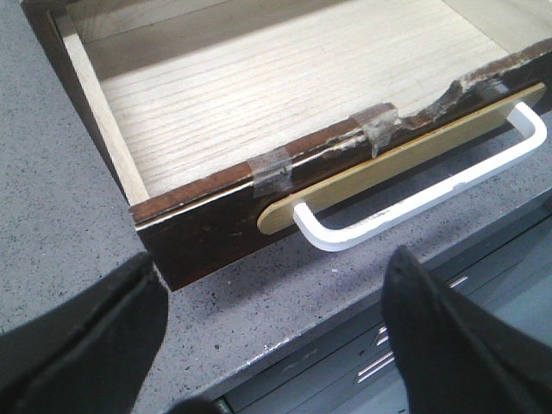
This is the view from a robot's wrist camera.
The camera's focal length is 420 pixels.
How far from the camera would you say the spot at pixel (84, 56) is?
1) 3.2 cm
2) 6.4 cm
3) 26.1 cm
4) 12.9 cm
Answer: 3
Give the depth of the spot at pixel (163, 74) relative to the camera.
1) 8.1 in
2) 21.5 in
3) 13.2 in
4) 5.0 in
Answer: 3
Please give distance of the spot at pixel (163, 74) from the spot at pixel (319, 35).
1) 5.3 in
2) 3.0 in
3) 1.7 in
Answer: 1
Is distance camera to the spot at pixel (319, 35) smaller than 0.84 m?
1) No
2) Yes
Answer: 2
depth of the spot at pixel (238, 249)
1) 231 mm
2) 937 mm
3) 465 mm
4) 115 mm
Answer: 1
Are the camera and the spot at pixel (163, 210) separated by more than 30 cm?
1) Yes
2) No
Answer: 2
